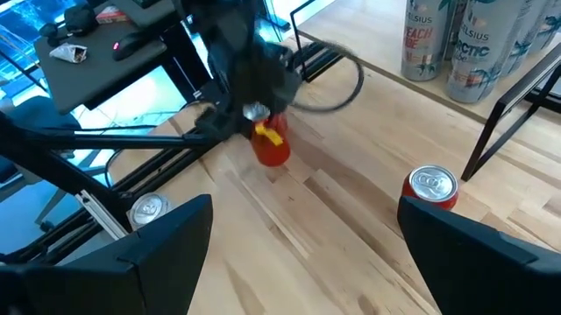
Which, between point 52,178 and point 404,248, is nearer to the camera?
point 404,248

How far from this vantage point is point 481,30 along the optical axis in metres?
0.292

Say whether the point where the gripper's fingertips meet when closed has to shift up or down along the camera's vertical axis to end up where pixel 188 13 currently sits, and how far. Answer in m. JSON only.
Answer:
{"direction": "up", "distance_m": 0.162}

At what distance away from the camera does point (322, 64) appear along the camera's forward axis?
2.360 ft

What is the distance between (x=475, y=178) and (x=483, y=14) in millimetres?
279

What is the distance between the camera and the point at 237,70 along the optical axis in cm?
30.2

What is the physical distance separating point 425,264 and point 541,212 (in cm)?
46.2

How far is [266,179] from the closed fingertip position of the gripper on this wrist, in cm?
45.8

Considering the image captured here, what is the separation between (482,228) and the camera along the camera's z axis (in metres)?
0.077

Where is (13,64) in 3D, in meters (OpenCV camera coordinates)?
(-2.345, -0.797, 2.414)

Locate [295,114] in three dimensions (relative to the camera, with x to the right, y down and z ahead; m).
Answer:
(0.022, -0.098, 0.648)

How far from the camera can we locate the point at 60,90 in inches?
33.72

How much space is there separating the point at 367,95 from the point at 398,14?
0.553 ft

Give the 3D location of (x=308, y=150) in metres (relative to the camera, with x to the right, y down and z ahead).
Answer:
(0.047, -0.012, 0.578)

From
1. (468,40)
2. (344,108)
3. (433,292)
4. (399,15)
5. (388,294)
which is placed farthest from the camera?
(344,108)

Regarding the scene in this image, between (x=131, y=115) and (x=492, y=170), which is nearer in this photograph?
(x=492, y=170)

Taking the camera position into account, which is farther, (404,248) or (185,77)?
(185,77)

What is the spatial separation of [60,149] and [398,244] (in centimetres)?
55.7

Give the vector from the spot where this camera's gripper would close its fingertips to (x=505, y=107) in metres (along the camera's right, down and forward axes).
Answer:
(0.243, -0.076, 0.215)

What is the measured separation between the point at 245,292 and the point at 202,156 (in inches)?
12.54

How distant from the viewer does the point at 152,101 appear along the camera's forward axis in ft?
7.726

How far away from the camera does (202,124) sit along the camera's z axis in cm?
38.2

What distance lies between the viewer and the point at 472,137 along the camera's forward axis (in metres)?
0.507

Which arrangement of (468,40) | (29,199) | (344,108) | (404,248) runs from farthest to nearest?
1. (29,199)
2. (344,108)
3. (404,248)
4. (468,40)

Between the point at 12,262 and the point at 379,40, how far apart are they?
83.5 cm

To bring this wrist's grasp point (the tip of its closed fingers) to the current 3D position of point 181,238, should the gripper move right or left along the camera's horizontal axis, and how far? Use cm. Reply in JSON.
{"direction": "left", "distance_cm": 3.9}

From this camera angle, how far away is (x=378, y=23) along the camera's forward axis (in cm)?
52.2
